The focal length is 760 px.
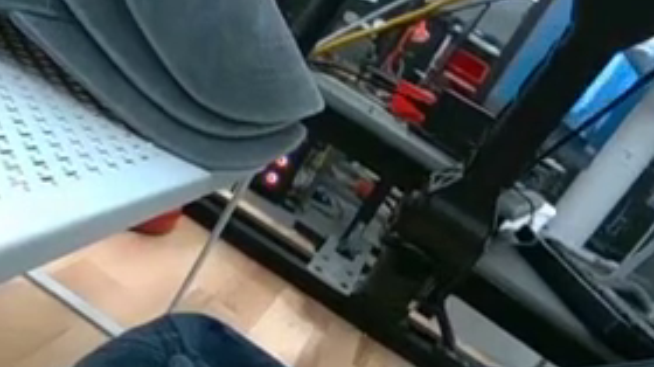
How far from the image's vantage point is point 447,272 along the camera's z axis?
0.77 metres

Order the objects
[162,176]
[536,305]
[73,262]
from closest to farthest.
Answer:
[162,176] → [73,262] → [536,305]

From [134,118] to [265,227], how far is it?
0.54m

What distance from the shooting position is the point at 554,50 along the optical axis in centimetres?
69.1

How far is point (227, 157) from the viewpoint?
1.113 feet

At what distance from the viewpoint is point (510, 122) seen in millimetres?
711

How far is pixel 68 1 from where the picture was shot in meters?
0.30

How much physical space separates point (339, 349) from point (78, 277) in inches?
10.33

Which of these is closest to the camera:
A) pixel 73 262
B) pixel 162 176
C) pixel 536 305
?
pixel 162 176

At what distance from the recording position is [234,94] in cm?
33.9

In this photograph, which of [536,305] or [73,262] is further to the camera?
[536,305]

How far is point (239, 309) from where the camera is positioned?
2.145ft

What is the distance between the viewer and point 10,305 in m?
0.45

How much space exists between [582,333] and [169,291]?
2.114ft

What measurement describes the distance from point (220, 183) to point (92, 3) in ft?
0.31

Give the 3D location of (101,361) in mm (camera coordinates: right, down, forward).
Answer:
(-111, 88, 357)

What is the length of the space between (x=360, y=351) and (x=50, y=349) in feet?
1.16

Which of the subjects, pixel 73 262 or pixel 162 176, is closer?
pixel 162 176

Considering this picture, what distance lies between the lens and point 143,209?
25.3 centimetres

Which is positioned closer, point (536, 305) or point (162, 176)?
point (162, 176)

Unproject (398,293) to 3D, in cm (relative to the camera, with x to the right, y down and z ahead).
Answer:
(6.7, 11.0, 77.4)

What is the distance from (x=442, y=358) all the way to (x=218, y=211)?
10.57 inches

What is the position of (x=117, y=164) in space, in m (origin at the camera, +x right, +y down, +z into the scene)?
(-0.075, -0.007, 0.264)
